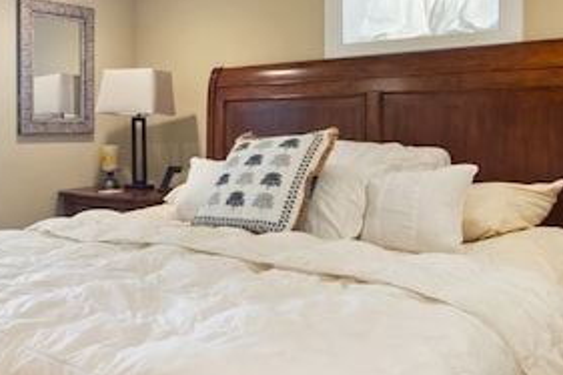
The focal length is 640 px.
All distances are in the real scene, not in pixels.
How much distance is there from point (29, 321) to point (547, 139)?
2.31m

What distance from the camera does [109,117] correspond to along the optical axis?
14.1 ft

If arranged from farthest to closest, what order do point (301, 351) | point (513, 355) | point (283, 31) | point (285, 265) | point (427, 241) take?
point (283, 31) → point (427, 241) → point (285, 265) → point (513, 355) → point (301, 351)

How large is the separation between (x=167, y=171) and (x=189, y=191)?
133cm

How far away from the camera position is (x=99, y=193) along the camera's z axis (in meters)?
3.80

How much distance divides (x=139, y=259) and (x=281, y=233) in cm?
55

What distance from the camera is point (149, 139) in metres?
4.34

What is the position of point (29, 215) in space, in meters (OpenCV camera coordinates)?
(-1.56, 0.17, 3.83)

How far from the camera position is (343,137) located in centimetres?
336

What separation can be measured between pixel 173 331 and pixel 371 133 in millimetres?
2154

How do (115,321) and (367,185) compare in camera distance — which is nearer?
(115,321)

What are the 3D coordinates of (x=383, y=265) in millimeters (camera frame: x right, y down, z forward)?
(270, 206, 1778)

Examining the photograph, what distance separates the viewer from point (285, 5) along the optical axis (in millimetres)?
3659

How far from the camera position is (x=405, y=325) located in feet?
4.41

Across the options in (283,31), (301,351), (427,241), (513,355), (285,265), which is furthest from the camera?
(283,31)

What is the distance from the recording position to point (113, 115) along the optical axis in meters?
4.15

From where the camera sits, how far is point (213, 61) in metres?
4.02

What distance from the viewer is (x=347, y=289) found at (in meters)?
1.65

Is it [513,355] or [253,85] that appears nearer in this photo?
[513,355]

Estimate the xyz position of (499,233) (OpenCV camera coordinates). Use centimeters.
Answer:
(82, 17, 253)

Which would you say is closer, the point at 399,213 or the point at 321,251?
the point at 321,251

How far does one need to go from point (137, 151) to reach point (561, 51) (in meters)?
2.66

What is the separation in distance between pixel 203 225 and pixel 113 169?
6.03 feet
